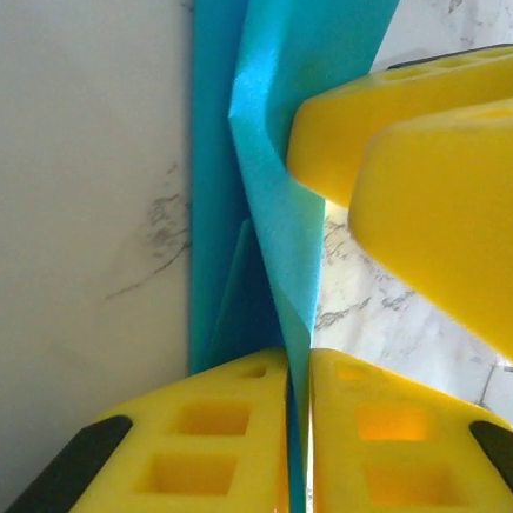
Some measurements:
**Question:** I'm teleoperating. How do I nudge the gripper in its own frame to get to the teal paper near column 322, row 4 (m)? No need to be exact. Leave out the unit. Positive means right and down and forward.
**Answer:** +0.00, -0.07, +0.03

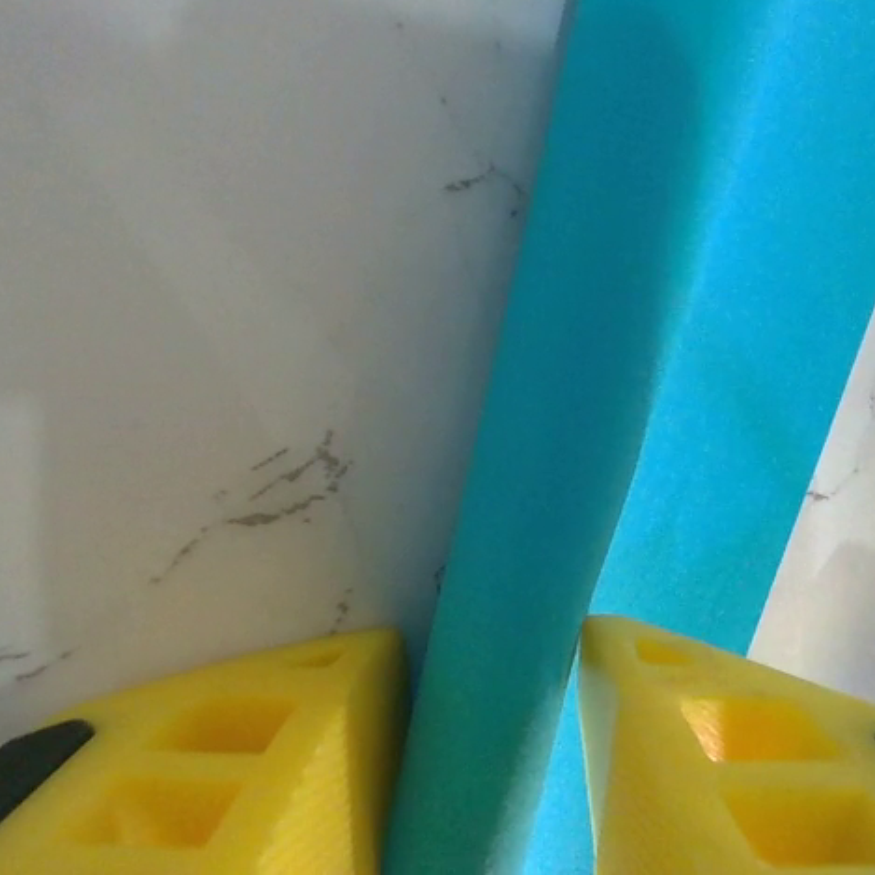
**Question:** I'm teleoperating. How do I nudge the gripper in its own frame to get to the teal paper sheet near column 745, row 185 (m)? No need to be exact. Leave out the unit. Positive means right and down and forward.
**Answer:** +0.04, -0.05, +0.04

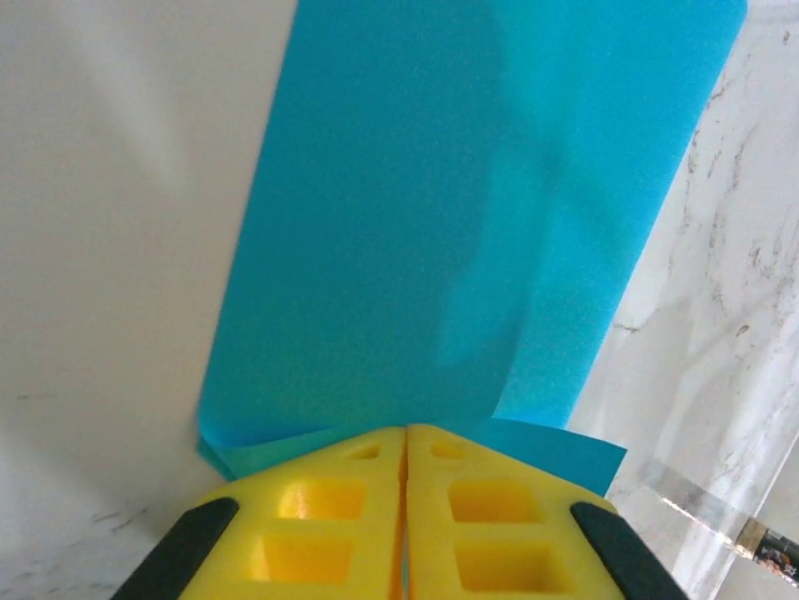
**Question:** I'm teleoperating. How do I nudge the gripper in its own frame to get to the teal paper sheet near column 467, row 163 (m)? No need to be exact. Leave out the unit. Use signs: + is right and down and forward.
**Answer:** +0.01, -0.05, +0.01

